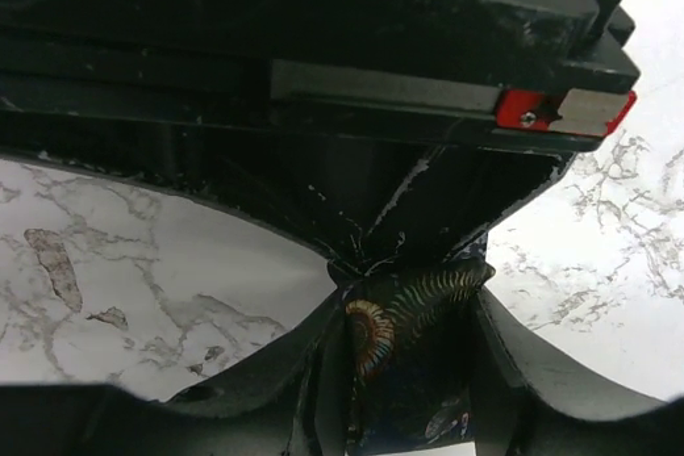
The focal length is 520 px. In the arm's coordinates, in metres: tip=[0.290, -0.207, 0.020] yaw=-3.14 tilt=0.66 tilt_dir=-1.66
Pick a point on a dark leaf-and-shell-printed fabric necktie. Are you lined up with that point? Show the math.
Dark leaf-and-shell-printed fabric necktie: pixel (405, 318)
Where the gripper would land, going straight down: (409, 294)
Offset right in the image ~ -0.002 m
Offset up in the image ~ 0.003 m
Image right, in the arm's axes = (cos(yaw), sin(yaw)) = (cos(-3.14), sin(-3.14)) = (-1.000, -0.002)
Image up, in the arm's axes = (-sin(yaw), cos(yaw)) = (0.002, -1.000)
Move = offset right * image right + offset up * image up = -0.002 * (-1.000, -0.002) + 0.003 * (0.002, -1.000) = (0.002, -0.003) m
Goal = tip + move = (0.290, -0.207) + (0.002, -0.003) = (0.292, -0.210) m
Distance to move = sqrt(0.002**2 + (-0.003)**2) = 0.004 m
Lined up (within 0.02 m)? 0.004 < 0.02, so yes
